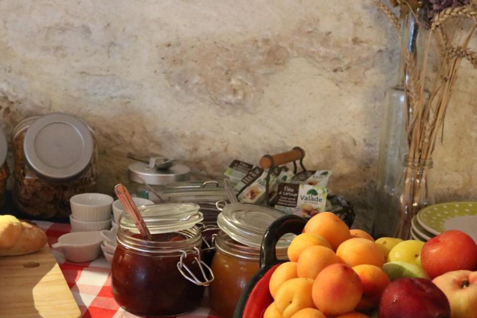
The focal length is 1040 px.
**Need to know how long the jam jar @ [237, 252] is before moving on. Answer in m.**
0.142

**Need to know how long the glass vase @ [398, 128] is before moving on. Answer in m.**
0.323

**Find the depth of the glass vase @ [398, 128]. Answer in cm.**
145.6

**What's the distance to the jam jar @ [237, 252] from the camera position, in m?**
1.274

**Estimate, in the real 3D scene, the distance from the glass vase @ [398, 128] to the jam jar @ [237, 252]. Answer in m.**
0.342

